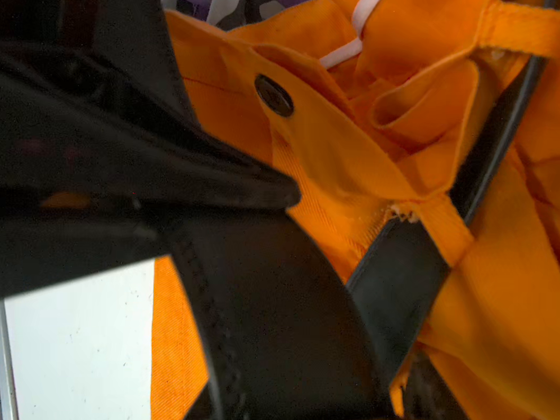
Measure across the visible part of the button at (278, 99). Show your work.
Real size: about 1.8 cm
Edge pixels: (256, 78), (292, 113)
Size in pixels = sqrt((292 - 256)^2 + (113 - 78)^2) = 50 px
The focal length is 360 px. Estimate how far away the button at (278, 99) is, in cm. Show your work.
Distance from the camera = focal length * real size / size in pixels = 360 * 1.8 / 50 = 13.0 cm
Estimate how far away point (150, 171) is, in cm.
7.8
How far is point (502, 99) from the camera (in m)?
0.10
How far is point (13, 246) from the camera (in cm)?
7.0
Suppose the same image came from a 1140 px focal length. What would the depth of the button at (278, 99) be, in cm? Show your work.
Distance from the camera = focal length * real size / size in pixels = 1140 * 1.8 / 50 = 41.0 cm
